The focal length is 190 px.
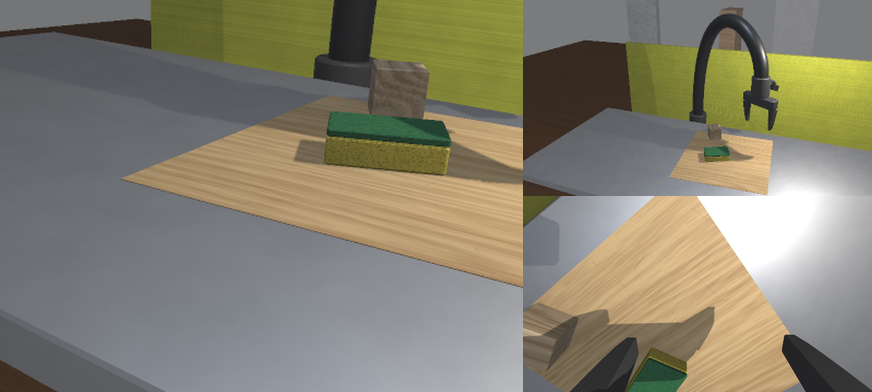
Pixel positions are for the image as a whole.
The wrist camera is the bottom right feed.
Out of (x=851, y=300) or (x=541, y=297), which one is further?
(x=851, y=300)

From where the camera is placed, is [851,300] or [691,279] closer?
[691,279]

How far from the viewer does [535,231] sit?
22.4 cm

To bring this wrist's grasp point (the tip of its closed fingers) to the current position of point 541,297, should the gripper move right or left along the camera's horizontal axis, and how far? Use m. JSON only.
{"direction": "left", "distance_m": 0.214}

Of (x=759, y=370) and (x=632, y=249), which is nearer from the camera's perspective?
(x=632, y=249)

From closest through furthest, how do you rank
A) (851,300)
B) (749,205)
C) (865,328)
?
(749,205) → (851,300) → (865,328)

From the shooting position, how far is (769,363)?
31.8 cm

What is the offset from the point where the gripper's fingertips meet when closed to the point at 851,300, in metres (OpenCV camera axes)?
(0.215, -0.027, 0.137)

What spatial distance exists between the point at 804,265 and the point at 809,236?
0.121 ft

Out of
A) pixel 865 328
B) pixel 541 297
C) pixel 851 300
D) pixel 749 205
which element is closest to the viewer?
pixel 749 205

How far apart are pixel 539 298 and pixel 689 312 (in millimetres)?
199

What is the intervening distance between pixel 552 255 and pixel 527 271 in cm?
4.1

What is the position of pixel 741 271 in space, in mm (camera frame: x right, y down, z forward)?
(57, -30, 255)

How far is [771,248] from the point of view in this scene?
24.7 cm

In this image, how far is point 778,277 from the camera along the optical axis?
0.859 feet

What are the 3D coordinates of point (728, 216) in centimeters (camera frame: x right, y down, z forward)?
(3.6, -9.2, 22.9)

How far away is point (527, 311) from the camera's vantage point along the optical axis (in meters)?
0.234

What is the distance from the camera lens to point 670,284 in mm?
257

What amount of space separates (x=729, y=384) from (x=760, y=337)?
0.337 feet

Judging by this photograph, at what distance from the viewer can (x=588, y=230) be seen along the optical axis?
22.7 cm

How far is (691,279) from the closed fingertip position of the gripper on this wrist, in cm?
12.6

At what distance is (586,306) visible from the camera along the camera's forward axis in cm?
26.2

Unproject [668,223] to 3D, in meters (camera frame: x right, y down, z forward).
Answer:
(-0.034, -0.083, 0.228)

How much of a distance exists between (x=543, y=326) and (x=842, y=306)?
0.397m

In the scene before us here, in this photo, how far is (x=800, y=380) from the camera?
0.121 meters

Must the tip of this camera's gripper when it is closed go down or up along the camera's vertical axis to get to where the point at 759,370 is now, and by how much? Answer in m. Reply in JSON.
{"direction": "down", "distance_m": 0.091}

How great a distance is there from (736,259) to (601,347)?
9.15 inches
